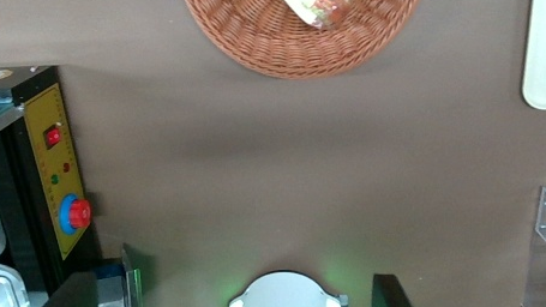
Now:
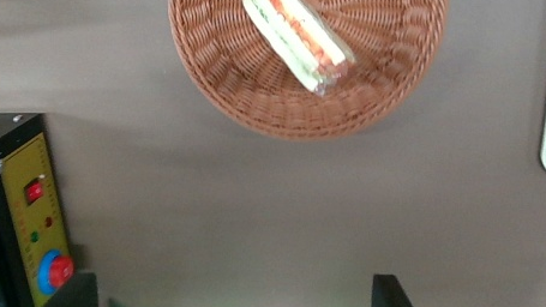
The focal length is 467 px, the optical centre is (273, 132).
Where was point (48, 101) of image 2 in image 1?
[62, 53]
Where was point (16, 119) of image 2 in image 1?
[32, 69]
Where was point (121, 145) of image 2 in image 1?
[132, 94]
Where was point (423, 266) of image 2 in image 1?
[416, 200]
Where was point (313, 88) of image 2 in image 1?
[312, 21]
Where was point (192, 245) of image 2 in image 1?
[201, 188]
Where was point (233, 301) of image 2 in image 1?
[240, 241]
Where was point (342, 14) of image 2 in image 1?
out of view
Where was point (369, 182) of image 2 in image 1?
[364, 121]
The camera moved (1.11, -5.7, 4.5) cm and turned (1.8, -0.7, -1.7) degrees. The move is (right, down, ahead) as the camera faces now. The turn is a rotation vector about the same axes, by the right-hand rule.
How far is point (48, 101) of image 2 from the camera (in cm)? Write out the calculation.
Match in image 1: (62, 53)
Lens distortion: small
Corrected for the turn = (62, 53) rotated by (-1.8, 0.7, 1.7) degrees = (72, 62)
Parallax in y = 62 - 101 = -39 px
Pixels from centre = 62 - 132 = -70 px
Depth = (focal length × move down - pixels from centre × move ahead) / parallax = (467 × (-5.7) - (-70) × 4.5) / (-39) = (-2661.9 - (-315)) / (-39) = -2346.9 / (-39) = 60.2 cm
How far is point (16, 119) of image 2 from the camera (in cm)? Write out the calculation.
Match in image 1: (32, 69)
Lens distortion: small
Corrected for the turn = (32, 69) rotated by (-1.8, 0.7, 1.7) degrees = (42, 77)
Parallax in y = 77 - 119 = -42 px
Pixels from centre = 77 - 132 = -55 px
Depth = (focal length × move down - pixels from centre × move ahead) / parallax = (467 × (-5.7) - (-55) × 4.5) / (-42) = (-2661.9 - (-247.5)) / (-42) = -2414.4 / (-42) = 57.5 cm
